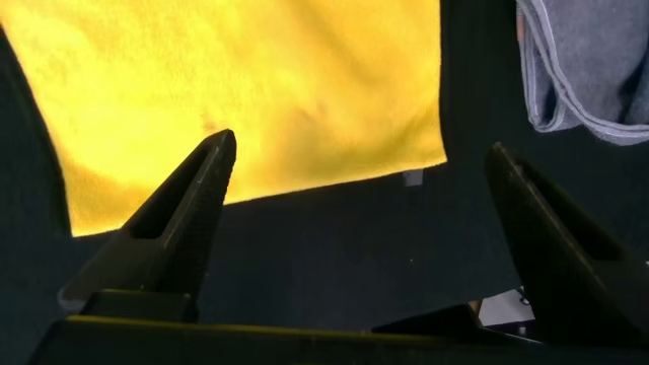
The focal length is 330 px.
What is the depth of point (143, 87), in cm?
21.0
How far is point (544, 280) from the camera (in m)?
0.095
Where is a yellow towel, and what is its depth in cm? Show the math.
Position in the image: (254, 82)
Opposite edges: (42, 118), (438, 102)
Span in pixels = √((438 − 42)² + (118 − 102)²) = 396 px
True span ≈ 27.8 cm
Depth = focal length × true span ÷ span in pixels = 330 × 27.8 ÷ 396 = 23.2 cm
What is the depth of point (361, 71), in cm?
23.6
